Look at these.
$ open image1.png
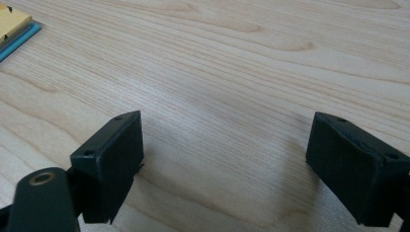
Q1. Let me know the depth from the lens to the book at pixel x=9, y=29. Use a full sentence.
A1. The camera sees the book at pixel x=9, y=29 at a depth of 12.9 centimeters.

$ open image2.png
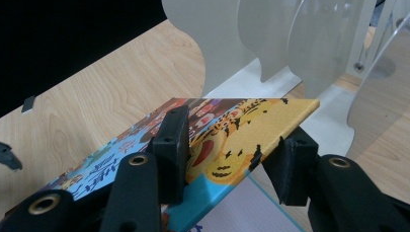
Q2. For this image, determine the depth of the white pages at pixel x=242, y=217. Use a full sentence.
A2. The white pages at pixel x=242, y=217 sit 20.5 centimeters from the camera.

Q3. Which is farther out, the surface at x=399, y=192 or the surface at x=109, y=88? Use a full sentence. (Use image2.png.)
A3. Depth comparison of the surface at x=399, y=192 and the surface at x=109, y=88: the farther is the surface at x=109, y=88.

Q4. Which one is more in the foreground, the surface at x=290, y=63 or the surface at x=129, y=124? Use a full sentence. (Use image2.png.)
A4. Checking the surface at x=290, y=63 against the surface at x=129, y=124, the one with less depth is the surface at x=290, y=63.

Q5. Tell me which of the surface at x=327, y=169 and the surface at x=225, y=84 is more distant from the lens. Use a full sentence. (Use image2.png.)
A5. Depth comparison of the surface at x=327, y=169 and the surface at x=225, y=84: the farther is the surface at x=225, y=84.

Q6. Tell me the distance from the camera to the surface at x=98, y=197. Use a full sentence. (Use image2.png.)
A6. From where the picture was taken, the surface at x=98, y=197 is about 6.6 centimeters away.

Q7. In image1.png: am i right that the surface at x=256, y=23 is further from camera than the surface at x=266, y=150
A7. Yes.

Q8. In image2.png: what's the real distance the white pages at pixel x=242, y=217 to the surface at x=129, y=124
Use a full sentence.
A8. The distance of the white pages at pixel x=242, y=217 from the surface at x=129, y=124 is about 21.2 centimeters.

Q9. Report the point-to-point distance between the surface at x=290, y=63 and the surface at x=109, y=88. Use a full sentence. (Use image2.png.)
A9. From the surface at x=290, y=63 to the surface at x=109, y=88 it is 33.2 centimeters.

